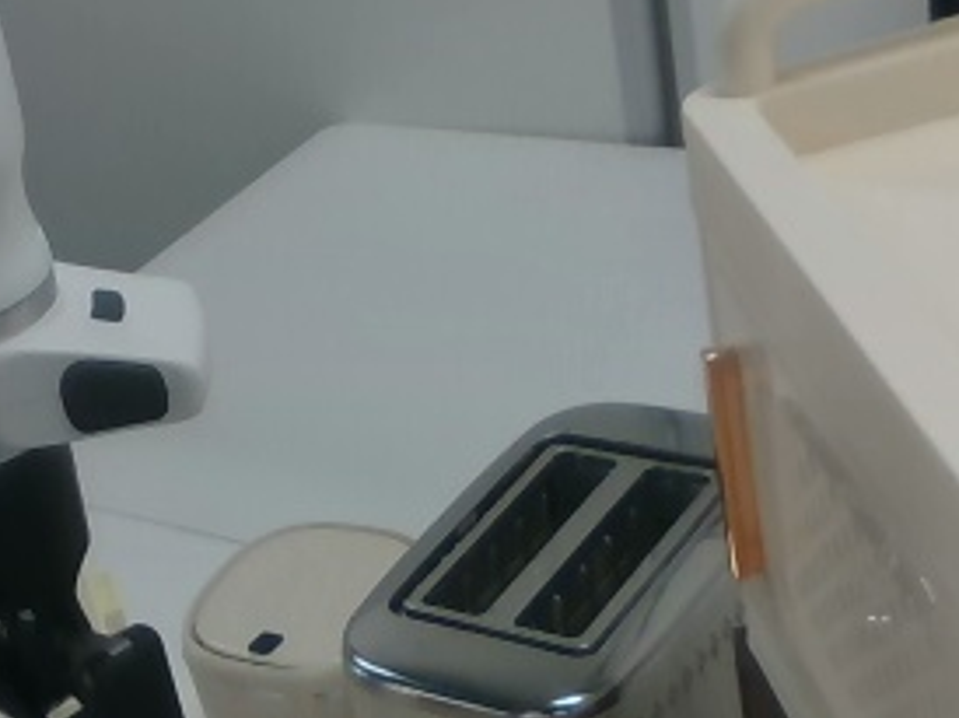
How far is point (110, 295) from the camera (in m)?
0.662
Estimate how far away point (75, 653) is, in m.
0.682
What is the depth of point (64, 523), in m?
0.679
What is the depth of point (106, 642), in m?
0.678
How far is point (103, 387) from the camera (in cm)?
63.9
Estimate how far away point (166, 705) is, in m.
0.684
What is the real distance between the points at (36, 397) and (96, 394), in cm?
1.8
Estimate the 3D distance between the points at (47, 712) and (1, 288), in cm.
15.6
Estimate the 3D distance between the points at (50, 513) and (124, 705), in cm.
6.5
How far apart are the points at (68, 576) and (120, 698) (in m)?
0.045
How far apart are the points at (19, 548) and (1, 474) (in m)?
0.024
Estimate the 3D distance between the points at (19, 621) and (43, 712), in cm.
3.3
